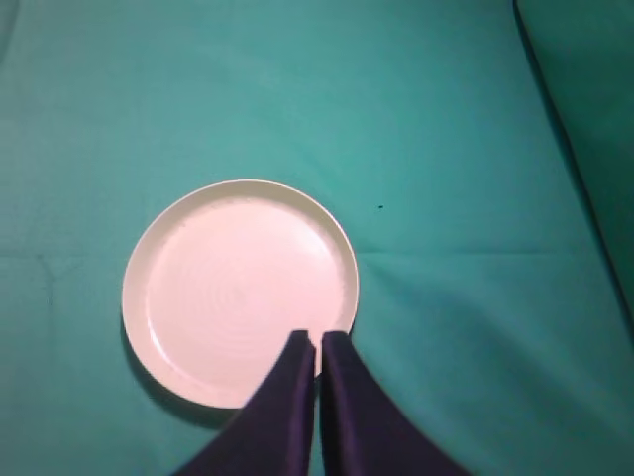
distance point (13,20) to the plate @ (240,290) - 414 millimeters
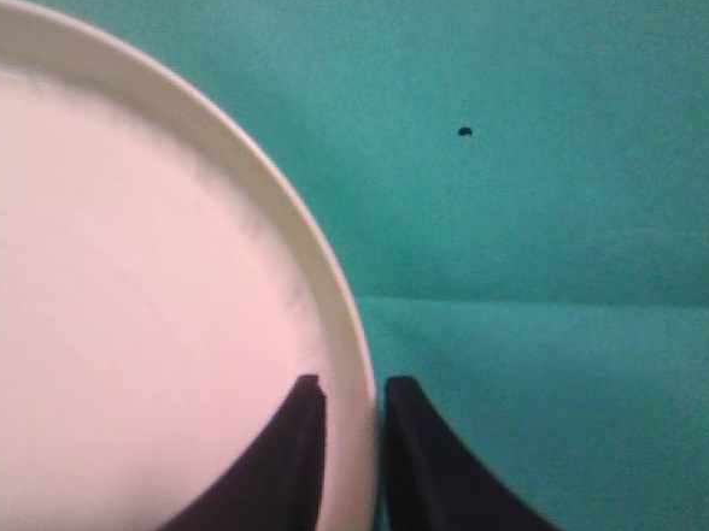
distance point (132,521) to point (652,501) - 143 millimeters
